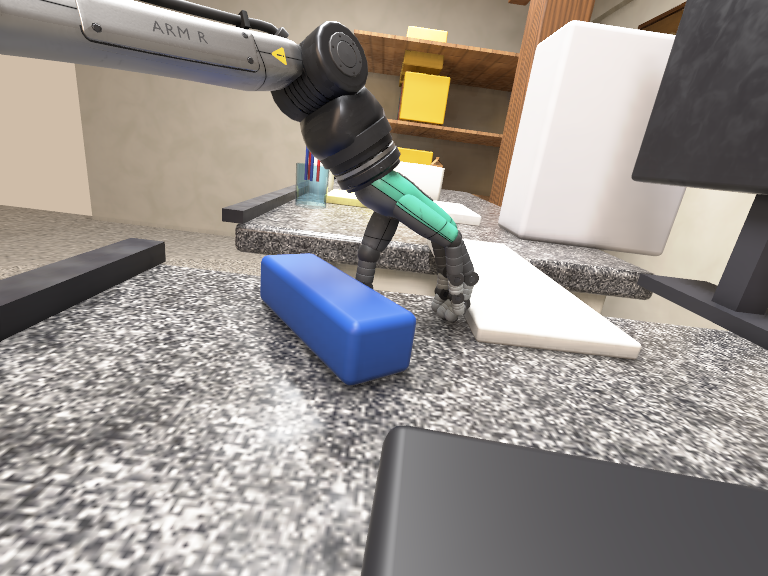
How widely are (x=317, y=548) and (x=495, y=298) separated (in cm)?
34.0

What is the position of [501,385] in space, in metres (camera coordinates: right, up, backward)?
(0.091, -0.076, -0.302)

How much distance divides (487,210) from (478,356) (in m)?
1.339

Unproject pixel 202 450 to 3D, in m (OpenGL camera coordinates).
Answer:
(-0.095, -0.085, -0.203)

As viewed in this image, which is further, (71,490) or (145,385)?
(145,385)

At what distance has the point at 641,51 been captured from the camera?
0.838 metres

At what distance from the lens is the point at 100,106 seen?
4.468m

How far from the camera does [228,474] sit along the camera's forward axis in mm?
191

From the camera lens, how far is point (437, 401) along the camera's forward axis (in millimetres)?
271

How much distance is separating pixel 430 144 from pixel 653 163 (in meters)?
3.396

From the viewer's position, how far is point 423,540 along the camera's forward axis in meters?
0.105

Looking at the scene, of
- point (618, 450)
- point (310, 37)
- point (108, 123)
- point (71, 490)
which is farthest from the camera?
point (108, 123)

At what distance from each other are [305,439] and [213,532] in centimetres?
6.6

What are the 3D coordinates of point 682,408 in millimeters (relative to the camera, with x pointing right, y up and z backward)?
(233, -94, -303)

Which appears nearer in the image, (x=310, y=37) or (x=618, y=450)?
(x=618, y=450)

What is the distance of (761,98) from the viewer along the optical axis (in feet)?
1.617

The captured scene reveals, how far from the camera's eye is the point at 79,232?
427.8cm

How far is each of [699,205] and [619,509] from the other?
10.347 ft

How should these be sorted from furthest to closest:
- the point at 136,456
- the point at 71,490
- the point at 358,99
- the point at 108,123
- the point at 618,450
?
the point at 108,123 → the point at 358,99 → the point at 618,450 → the point at 136,456 → the point at 71,490

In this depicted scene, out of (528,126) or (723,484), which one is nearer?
(723,484)

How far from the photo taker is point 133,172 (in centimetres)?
470.2

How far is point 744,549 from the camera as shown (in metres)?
0.115

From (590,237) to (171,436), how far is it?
3.307 feet
